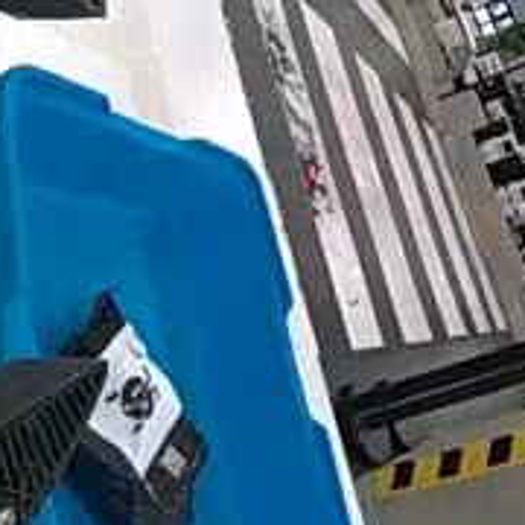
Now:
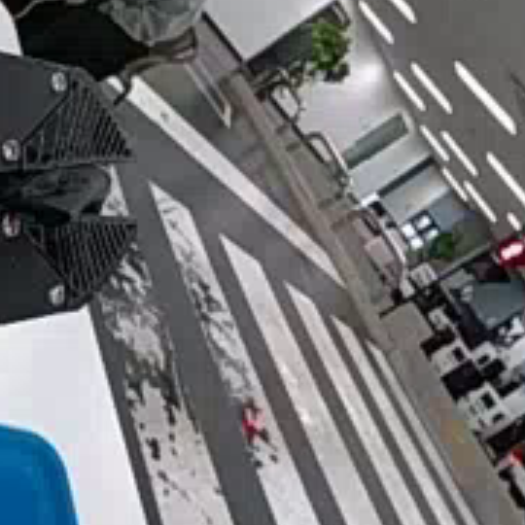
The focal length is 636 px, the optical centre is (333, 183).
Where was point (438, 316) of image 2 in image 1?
[496, 107]
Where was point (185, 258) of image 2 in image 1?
[265, 16]
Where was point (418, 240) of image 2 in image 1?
[490, 27]
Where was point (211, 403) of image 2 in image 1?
[281, 153]
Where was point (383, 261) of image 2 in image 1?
[452, 44]
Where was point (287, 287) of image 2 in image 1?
[355, 57]
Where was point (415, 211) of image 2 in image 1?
out of view
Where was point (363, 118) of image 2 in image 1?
out of view
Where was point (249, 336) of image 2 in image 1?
[317, 99]
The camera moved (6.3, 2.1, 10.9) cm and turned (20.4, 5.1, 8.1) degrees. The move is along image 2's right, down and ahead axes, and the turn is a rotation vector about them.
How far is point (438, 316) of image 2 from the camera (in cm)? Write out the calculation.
Match in image 1: (496, 107)
Lens distortion: small
Without the rotation = (496, 107) rotated by (-20.4, -5.1, -8.1) degrees = (442, 317)
Parallax in x = 442 − 438 = 4 px, too small to triangulate
Depth ≈ 767.3 cm
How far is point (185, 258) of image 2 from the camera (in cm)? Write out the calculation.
Match in image 1: (265, 16)
Lens distortion: small
Without the rotation = (265, 16) rotated by (-20.4, -5.1, -8.1) degrees = (202, 260)
Parallax in x = 202 − 185 = 17 px
Pixels from centre = 202 − 333 = -131 px
Depth = (focal length × move right − pixels from centre × move ahead) / parallax = (636 × 6.3 − (-131) × 10.9) / 17 = (4006.8 − (-1427.9)) / 17 = 5434.7 / 17 = 319.7 cm
